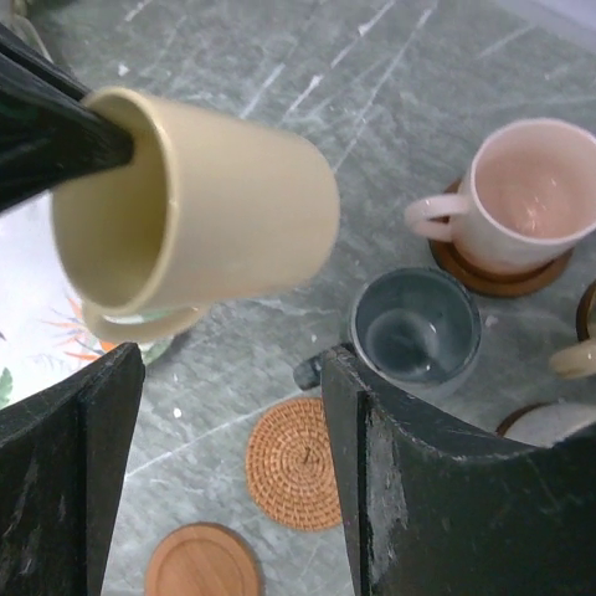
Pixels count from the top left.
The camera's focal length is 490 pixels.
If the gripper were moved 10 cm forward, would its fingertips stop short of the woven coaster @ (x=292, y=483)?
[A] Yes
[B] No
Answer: B
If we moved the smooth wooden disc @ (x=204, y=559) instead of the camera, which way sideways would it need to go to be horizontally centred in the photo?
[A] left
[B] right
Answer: B
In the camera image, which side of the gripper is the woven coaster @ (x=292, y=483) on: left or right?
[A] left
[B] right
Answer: B
